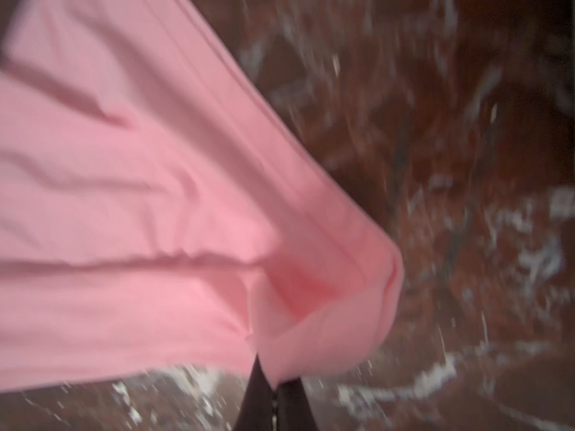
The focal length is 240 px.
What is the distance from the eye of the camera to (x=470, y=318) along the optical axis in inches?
6.83

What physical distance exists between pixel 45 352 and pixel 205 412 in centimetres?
13.9

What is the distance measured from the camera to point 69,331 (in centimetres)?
18.0

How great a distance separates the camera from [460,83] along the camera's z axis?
0.161 meters

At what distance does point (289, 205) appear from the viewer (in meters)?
0.169

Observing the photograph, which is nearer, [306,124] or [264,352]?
[264,352]

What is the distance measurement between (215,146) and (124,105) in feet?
0.225

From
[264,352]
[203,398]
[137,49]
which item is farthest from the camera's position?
[203,398]

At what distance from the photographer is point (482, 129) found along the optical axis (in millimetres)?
163

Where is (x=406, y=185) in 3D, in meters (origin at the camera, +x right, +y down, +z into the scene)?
(0.079, -0.018, 0.168)

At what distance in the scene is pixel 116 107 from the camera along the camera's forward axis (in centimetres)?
16.2

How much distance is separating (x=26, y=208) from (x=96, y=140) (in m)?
0.078

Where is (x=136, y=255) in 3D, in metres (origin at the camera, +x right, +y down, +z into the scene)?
(-0.112, 0.027, 0.172)

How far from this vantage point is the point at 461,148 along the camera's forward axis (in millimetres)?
165

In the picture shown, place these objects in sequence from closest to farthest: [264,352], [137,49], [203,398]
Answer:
[264,352] < [137,49] < [203,398]

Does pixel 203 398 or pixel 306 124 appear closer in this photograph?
pixel 306 124

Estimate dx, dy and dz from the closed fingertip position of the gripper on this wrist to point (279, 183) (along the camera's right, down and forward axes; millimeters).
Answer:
(1, -72, 75)

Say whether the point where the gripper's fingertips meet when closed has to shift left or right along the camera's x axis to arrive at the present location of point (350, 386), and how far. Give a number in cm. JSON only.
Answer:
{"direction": "right", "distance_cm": 5.3}

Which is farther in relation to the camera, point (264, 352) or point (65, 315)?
point (65, 315)

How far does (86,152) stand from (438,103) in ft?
0.802

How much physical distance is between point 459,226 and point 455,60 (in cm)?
9.9

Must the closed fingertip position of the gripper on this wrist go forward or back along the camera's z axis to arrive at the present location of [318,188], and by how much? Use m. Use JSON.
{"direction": "forward", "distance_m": 0.075}

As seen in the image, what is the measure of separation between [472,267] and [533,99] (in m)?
0.104

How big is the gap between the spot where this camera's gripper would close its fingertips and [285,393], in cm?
2.6

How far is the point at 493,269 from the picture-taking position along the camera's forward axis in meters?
0.170

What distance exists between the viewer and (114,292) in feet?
0.570

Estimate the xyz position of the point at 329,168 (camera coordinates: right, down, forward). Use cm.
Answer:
(2.8, -3.0, 17.0)
